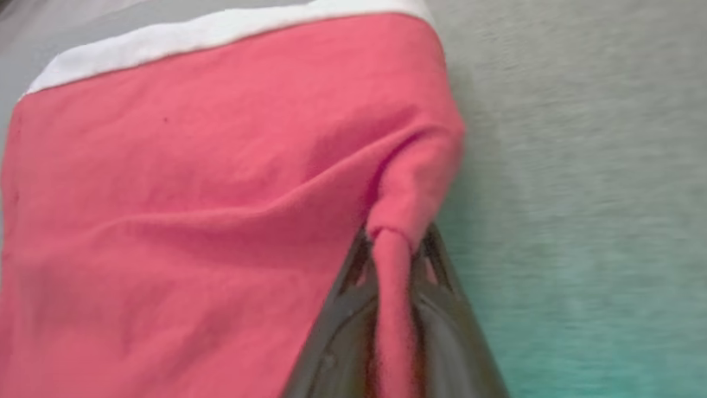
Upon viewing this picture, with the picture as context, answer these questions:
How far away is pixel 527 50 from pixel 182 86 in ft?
0.416

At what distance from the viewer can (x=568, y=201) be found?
0.402ft

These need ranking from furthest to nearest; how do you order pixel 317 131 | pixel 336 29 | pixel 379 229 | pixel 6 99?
pixel 6 99 > pixel 336 29 > pixel 317 131 > pixel 379 229

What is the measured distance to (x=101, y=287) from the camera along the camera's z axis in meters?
0.119

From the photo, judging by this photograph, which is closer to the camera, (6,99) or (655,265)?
(655,265)

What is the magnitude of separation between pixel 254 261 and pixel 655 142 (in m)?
0.122

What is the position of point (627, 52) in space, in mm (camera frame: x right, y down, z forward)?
(96, -52, 141)

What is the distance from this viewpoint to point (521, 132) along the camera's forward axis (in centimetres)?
14.0

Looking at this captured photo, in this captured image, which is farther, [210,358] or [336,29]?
[336,29]

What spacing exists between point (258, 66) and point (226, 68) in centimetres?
1.2

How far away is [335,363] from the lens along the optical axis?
0.071 meters

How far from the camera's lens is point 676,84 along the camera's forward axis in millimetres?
128

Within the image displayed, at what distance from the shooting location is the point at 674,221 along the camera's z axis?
109 millimetres

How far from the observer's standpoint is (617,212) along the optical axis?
11.6cm

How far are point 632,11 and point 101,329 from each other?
202 mm

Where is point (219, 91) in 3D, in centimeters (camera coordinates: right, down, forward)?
(-4.4, -3.6, 14.7)

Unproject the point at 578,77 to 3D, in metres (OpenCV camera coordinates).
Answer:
(0.079, -0.043, 0.143)

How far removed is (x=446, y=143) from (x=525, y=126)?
5.0 cm

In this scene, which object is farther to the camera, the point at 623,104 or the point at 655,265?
the point at 623,104

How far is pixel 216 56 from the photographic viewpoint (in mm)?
157

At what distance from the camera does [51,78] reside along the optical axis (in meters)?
0.180

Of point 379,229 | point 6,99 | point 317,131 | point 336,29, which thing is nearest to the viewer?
point 379,229

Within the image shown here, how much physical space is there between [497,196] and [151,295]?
0.102m
